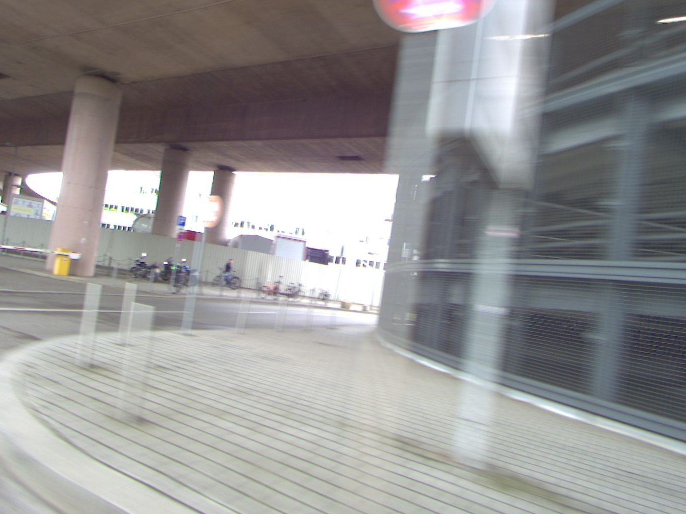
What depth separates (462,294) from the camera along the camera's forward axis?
10485 millimetres

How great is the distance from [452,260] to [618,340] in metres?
3.72

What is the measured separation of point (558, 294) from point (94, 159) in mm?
20099

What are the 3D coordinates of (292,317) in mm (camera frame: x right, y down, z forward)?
(-2173, 2495, 20860)

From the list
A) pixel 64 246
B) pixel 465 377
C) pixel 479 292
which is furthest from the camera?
pixel 64 246

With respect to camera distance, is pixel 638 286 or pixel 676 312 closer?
pixel 676 312

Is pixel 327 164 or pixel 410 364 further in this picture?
pixel 327 164

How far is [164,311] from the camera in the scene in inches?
582

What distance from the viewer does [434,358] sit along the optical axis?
1026 cm

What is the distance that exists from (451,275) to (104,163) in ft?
58.7

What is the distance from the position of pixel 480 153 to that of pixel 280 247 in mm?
35191

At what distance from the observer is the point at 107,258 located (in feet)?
106

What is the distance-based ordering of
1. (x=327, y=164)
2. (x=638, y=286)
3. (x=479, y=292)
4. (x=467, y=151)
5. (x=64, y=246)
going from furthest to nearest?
(x=327, y=164)
(x=64, y=246)
(x=479, y=292)
(x=638, y=286)
(x=467, y=151)

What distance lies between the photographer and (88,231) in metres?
21.3

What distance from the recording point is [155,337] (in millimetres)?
8518

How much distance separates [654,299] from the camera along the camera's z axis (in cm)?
697

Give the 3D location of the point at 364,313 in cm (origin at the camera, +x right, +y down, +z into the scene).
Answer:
(131, 362, 3265)

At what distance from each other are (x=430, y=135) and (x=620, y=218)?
5828 millimetres

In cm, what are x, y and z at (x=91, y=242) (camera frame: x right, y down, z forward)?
(-1137, -63, 2142)

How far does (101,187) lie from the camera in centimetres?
2165

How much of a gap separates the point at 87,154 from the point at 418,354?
17689 mm

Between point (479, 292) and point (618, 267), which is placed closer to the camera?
point (618, 267)

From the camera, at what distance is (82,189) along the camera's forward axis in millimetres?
21049
